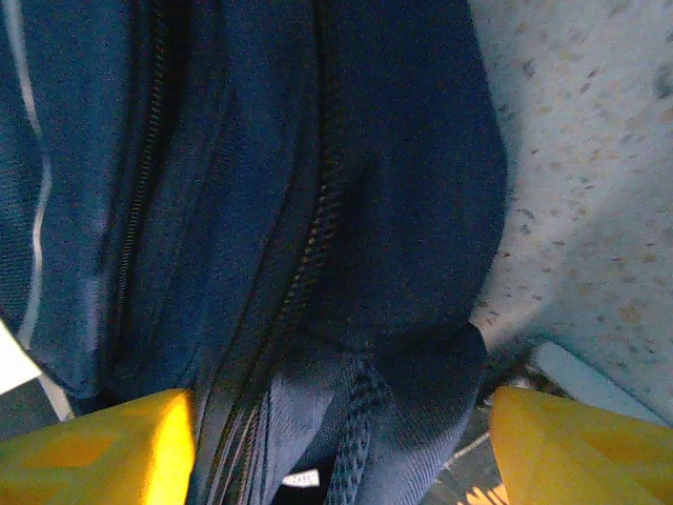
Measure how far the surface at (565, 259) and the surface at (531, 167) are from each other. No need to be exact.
approx 1 inch
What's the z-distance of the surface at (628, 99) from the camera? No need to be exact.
I'd estimate 3 inches.
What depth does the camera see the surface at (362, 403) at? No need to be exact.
It's about 4 inches away.
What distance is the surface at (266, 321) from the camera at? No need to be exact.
Looks like 3 inches.
